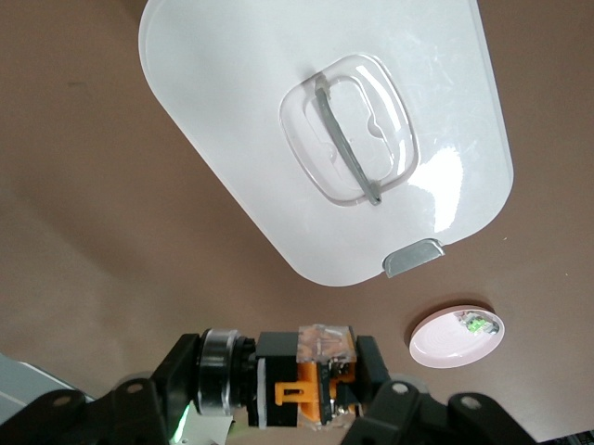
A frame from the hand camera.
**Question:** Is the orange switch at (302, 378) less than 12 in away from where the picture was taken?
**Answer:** yes

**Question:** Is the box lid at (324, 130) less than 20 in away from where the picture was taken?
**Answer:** yes

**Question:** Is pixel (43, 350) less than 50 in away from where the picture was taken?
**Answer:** yes

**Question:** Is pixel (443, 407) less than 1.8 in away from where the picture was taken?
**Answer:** no

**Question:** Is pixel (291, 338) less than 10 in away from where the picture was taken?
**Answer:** yes

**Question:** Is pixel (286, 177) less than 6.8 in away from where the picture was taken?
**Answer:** no

